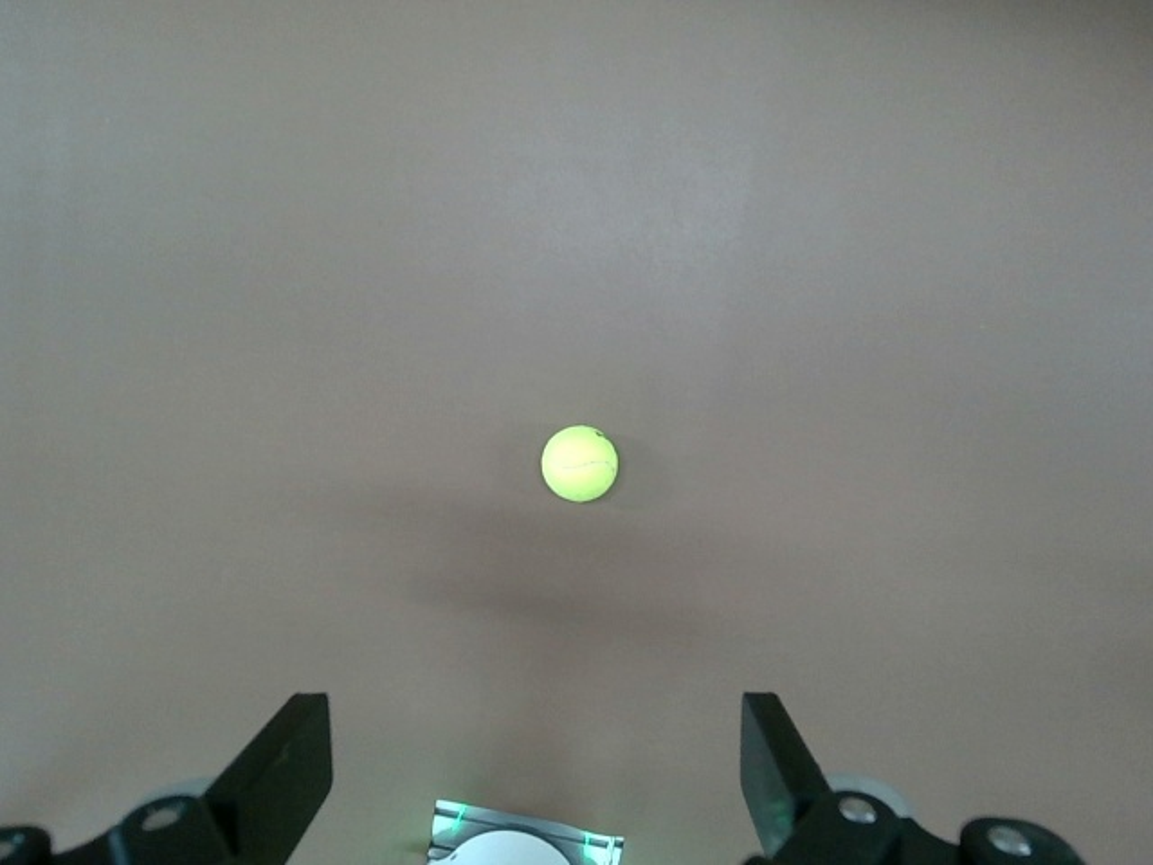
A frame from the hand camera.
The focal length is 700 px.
Q1. check: width of the tennis ball < 0.1 metres?
A. No B. Yes
A1. B

Q2. Camera-to-tennis ball range?
A. 0.38 metres B. 0.59 metres
A2. B

